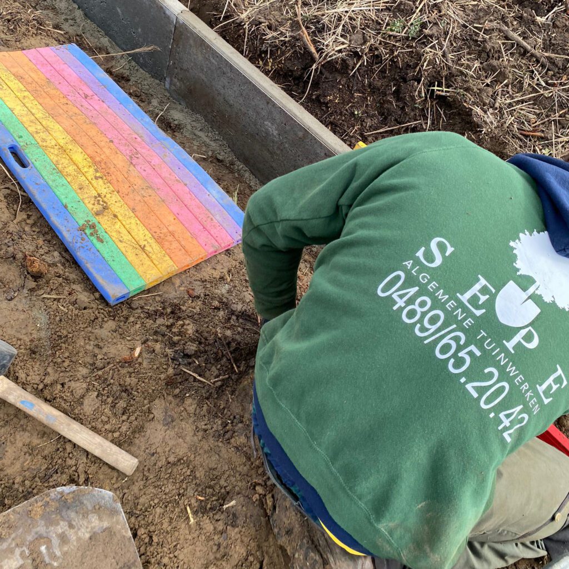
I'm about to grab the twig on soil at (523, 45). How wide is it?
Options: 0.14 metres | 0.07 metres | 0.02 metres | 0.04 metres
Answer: 0.02 metres
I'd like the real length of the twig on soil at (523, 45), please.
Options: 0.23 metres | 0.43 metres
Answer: 0.23 metres
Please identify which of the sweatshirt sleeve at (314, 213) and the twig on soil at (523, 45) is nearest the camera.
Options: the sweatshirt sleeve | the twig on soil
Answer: the sweatshirt sleeve
